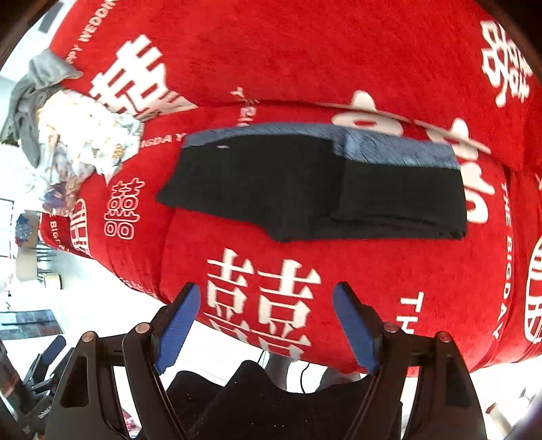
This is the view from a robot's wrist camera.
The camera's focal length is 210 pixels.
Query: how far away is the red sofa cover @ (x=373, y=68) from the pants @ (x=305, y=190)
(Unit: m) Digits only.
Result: 0.244
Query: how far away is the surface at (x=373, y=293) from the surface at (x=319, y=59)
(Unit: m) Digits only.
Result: 0.384
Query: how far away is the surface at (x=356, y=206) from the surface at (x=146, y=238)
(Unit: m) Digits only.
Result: 0.460
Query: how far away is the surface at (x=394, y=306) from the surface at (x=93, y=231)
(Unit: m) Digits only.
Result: 0.860
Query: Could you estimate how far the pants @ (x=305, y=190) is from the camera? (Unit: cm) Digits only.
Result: 30.8
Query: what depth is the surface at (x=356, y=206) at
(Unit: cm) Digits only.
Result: 26.4
